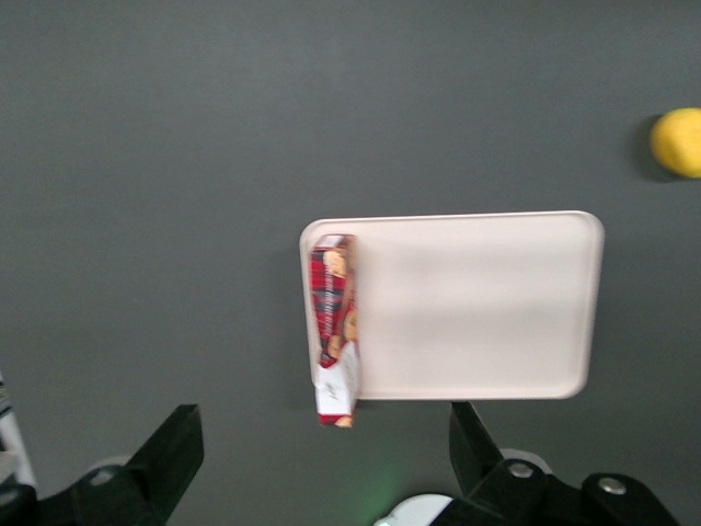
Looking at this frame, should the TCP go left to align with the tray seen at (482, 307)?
Nope.
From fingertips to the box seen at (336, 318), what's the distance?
33.6 cm.
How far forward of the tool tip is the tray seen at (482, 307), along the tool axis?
38.6 cm.
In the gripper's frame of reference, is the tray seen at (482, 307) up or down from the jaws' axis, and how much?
6.3 cm down.
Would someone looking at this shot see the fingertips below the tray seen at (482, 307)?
Yep.
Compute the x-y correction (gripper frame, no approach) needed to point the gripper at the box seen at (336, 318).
0.6 cm left; 6.1 cm down.
